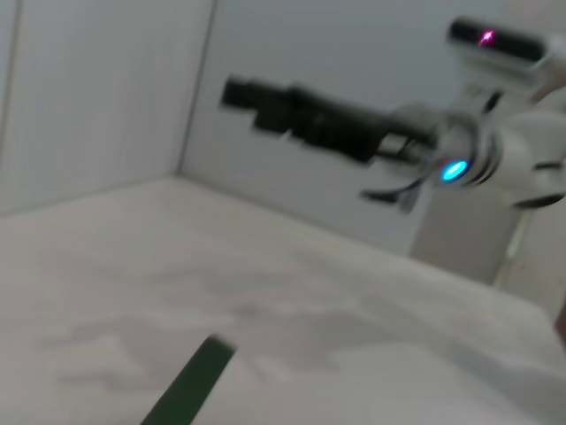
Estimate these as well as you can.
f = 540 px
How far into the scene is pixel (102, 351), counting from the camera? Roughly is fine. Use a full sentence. Along the camera's viewing axis, pixel (102, 351) is 37 cm out.
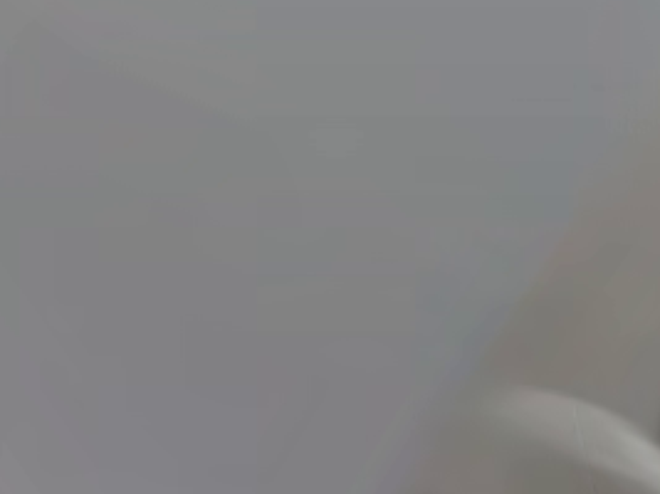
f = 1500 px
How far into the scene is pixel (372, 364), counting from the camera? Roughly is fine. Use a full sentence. Along the camera's viewing axis, pixel (372, 364) is 75 cm out.
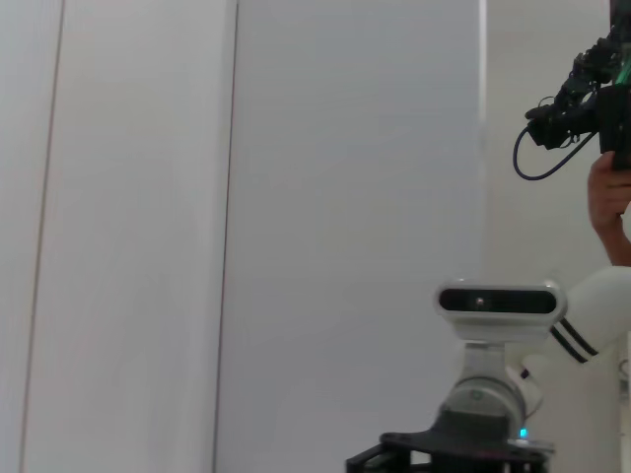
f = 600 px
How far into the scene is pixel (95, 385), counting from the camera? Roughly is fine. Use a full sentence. Along the camera's viewing axis, pixel (95, 385) is 60 cm out.
